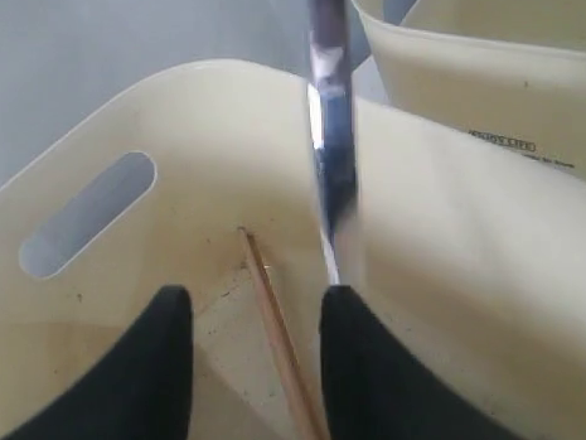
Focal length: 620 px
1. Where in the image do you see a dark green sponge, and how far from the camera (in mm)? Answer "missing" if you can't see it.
missing
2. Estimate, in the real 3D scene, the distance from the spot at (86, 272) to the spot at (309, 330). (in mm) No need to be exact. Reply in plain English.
~123 mm
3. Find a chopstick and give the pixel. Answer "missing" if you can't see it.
(281, 357)
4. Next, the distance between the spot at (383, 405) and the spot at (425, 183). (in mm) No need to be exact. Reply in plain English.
About 162 mm apart.
